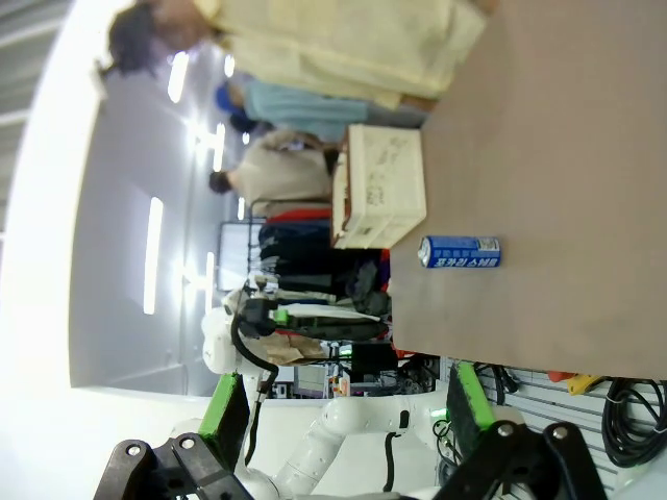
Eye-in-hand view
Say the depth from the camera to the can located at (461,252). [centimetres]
Around 57.6 centimetres
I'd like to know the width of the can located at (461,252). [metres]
Around 0.051 metres
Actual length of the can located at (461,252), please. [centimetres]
Around 13.7 centimetres
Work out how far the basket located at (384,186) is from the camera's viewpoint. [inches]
Around 36.0 inches
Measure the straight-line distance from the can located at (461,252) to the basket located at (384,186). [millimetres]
Around 385 millimetres
